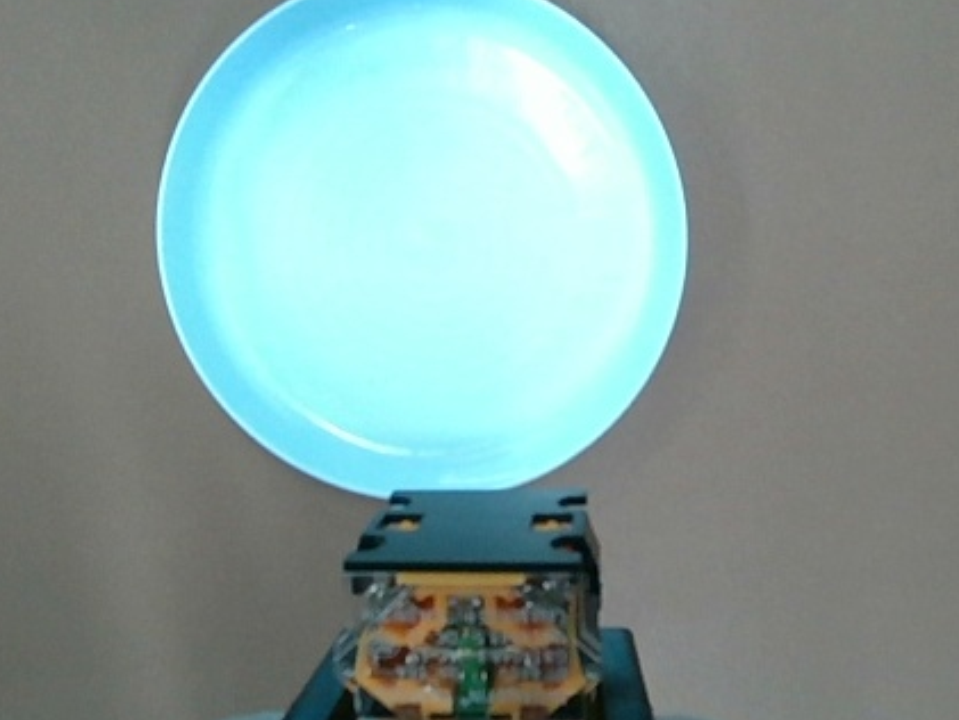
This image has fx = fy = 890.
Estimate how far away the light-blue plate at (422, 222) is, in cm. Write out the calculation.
Real size ≈ 18.6 cm
Edge pixels: (158, 249), (685, 210)
Size in pixels = √((685 - 158)² + (249 - 210)²) = 528 px
Distance = focal length · real size / size in pixels = 890 · 18.6 / 528 = 31.4 cm
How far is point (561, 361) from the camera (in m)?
0.337
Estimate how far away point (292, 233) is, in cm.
32.4
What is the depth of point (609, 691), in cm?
13.5
